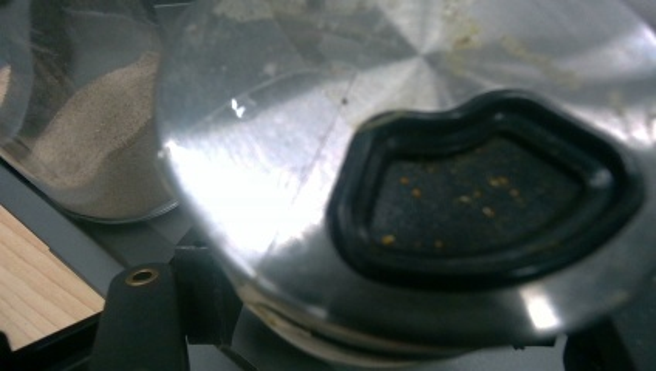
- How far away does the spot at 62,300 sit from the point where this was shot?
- 0.234 m.
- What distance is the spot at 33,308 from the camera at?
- 0.230 m.
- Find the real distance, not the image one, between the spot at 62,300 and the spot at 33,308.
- 0.018 m.
